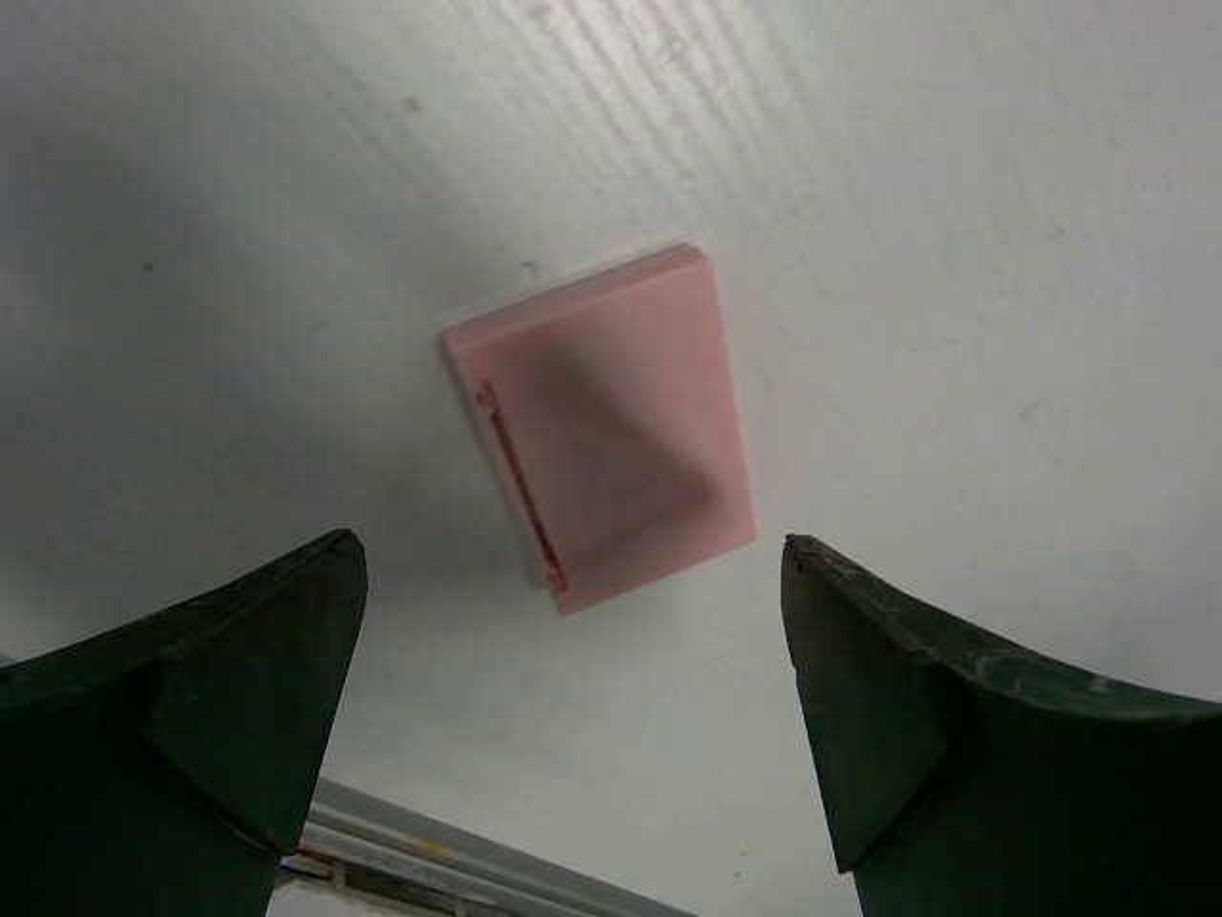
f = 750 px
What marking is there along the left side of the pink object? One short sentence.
A thin, darker red groove runs along it, with a small notch near each end.
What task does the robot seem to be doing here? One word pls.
Grasping
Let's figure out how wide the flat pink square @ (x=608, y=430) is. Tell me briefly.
Best guess: 5.2 centimetres.
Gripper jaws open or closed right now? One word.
Open
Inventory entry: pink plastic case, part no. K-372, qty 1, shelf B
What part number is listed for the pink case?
Part no. K-372
